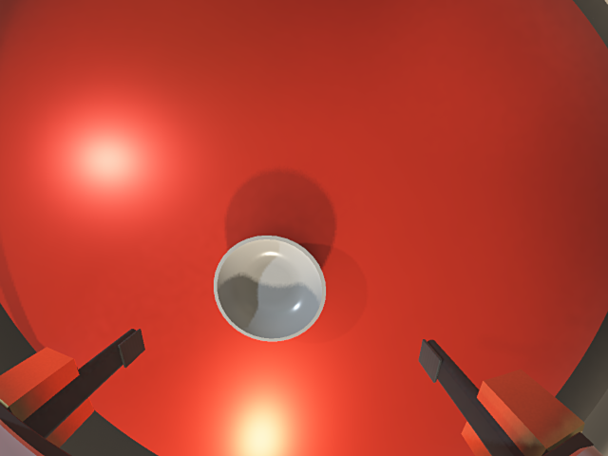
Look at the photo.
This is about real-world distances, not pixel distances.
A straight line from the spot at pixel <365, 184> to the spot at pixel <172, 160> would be 17cm long.
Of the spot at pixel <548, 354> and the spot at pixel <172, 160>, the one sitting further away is the spot at pixel <548, 354>.
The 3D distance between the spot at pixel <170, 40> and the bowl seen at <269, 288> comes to 27cm.
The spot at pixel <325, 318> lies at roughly 24cm from the camera.
